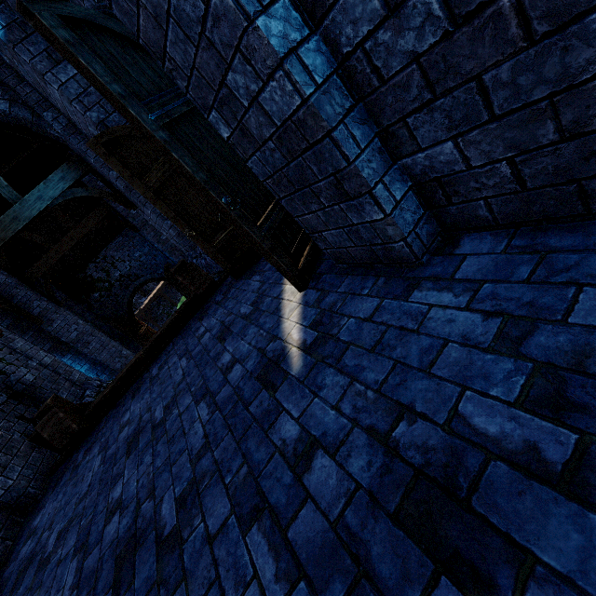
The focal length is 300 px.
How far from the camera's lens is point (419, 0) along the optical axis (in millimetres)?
1090

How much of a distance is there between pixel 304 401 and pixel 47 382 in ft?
25.3

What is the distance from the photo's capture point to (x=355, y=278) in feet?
7.77

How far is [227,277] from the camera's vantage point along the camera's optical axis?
219 inches

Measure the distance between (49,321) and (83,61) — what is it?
12828 mm

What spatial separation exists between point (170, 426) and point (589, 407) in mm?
3037

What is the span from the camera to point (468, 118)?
4.27 feet

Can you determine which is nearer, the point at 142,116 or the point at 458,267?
the point at 458,267

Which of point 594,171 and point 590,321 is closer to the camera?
point 590,321

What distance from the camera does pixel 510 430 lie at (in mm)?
1003

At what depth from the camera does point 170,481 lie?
7.29 ft

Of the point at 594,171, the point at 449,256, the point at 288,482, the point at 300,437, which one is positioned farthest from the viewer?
the point at 449,256

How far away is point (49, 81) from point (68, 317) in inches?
410

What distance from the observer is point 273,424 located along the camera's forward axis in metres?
1.86

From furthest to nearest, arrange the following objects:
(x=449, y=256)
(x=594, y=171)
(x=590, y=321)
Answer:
(x=449, y=256) → (x=594, y=171) → (x=590, y=321)

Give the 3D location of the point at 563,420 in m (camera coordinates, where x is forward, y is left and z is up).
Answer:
(0.93, -0.83, -0.38)

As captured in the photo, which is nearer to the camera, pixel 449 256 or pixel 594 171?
pixel 594 171

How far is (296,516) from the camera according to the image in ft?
4.37

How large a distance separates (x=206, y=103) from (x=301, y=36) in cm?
85

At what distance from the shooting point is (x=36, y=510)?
3.99 metres

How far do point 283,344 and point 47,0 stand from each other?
275 cm

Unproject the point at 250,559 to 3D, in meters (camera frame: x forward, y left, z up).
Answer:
(1.35, 0.22, -1.18)

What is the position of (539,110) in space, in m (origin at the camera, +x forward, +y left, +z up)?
(1.12, -0.91, 0.71)
